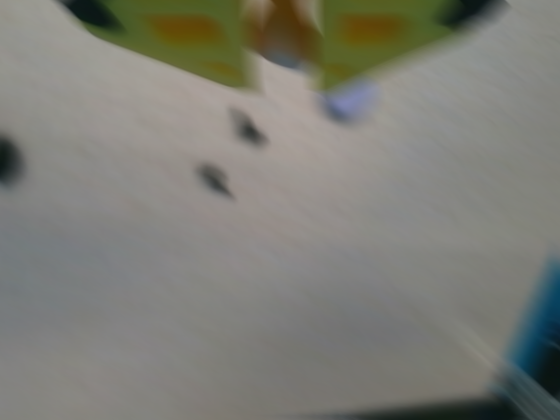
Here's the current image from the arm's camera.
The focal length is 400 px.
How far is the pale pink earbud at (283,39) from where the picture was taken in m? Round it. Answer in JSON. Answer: {"estimate_m": 0.09}
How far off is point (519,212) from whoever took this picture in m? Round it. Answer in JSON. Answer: {"estimate_m": 0.51}
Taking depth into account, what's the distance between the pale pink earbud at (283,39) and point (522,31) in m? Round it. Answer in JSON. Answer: {"estimate_m": 0.43}
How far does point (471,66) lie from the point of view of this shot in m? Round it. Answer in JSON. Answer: {"estimate_m": 0.41}
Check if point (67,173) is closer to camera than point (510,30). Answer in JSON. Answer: {"estimate": true}
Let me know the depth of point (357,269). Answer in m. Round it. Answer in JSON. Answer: {"estimate_m": 0.47}
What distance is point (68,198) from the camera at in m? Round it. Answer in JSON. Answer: {"estimate_m": 0.36}
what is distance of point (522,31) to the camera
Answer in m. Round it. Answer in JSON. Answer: {"estimate_m": 0.41}
